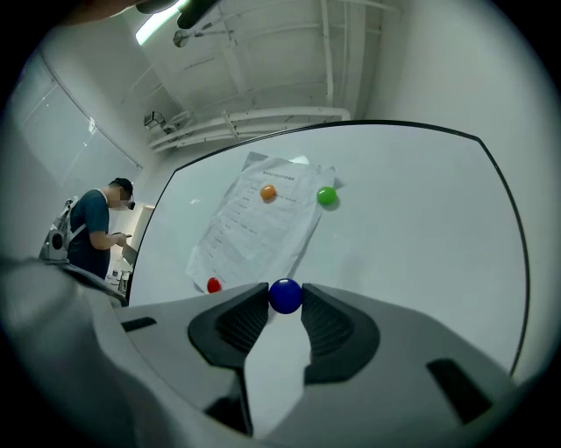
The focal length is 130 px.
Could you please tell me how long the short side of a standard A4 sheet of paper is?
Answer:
The short side of an A4 sheet is 210 millimetres long.
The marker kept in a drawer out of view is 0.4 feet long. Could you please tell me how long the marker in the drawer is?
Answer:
0.4 feet
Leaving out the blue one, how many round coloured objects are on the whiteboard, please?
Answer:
Three
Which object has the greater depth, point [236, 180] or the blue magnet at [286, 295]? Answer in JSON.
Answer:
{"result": "point [236, 180]"}
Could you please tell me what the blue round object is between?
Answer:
The two dark gripper fingers
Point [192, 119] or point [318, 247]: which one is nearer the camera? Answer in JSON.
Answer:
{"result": "point [318, 247]"}
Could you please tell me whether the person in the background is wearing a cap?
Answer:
Yes, the person is wearing a dark cap.
